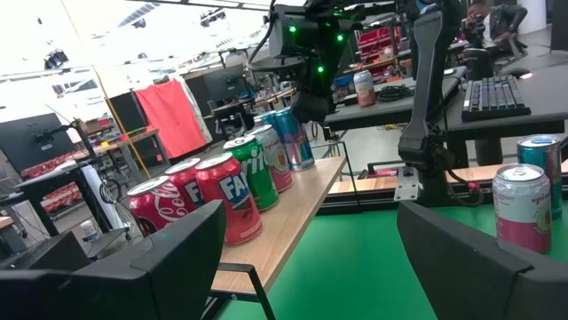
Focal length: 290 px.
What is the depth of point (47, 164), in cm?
261.7
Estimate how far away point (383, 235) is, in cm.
57.2
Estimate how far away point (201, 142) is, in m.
5.207
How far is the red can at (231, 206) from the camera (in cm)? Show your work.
Physical size: about 12.3 cm
Edges: (212, 158), (245, 240)
Size in the image = sqrt((245 - 212)^2 + (240 - 158)^2) = 88 px
Distance from the camera = focal length * physical size / size in the image = 290 * 12.3 / 88 = 40.5 cm
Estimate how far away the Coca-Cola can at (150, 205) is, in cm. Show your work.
Physical size: about 5.8 cm
Edges: (135, 214), (178, 191)
Size in the image = sqrt((178 - 135)^2 + (214 - 191)^2) = 49 px
Distance from the camera = focal length * physical size / size in the image = 290 * 5.8 / 49 = 34.3 cm
